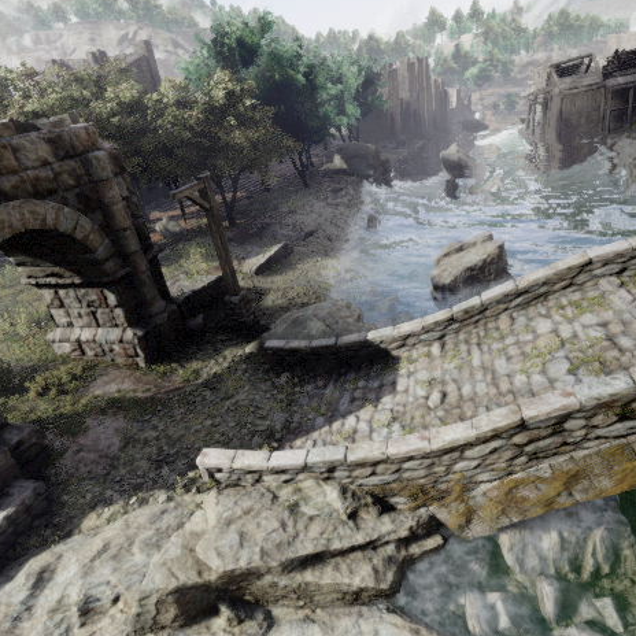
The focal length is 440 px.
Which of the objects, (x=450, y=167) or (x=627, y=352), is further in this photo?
(x=450, y=167)

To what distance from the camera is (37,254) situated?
37.3 ft

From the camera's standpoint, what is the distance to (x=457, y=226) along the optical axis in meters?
27.6

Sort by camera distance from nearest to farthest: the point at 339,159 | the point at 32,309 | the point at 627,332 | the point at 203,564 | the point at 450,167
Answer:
the point at 203,564
the point at 627,332
the point at 32,309
the point at 450,167
the point at 339,159

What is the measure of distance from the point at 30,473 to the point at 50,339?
16.1 ft

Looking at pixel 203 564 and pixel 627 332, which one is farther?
pixel 627 332

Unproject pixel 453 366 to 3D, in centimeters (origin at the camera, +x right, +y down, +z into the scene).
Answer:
(284, 101, 907)

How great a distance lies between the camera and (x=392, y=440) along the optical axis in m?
7.11

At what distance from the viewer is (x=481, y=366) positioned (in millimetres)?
8501

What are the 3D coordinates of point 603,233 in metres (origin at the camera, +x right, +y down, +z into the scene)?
(15.87, -4.69, 23.44)

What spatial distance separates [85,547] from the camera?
7.62 m

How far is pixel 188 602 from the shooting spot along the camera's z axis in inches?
253

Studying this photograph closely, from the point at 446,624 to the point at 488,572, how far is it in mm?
1369

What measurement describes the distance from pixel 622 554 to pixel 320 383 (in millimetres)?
6671

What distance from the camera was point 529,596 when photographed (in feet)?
23.8

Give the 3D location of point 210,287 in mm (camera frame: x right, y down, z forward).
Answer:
(-3832, -1125, 15956)

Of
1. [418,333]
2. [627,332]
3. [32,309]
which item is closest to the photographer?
[627,332]

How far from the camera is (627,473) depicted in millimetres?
6051

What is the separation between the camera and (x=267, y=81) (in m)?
31.7

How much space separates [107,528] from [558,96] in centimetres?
6545

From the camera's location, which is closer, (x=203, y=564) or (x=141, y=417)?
(x=203, y=564)

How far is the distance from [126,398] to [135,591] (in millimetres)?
5337

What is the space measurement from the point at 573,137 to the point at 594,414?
64061 mm
